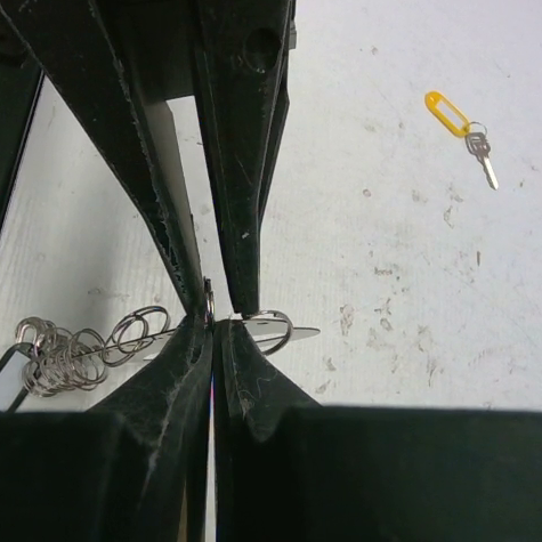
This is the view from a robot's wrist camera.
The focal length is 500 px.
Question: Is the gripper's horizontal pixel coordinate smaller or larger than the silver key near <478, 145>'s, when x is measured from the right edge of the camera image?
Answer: larger

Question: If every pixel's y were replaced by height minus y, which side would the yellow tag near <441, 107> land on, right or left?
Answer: right

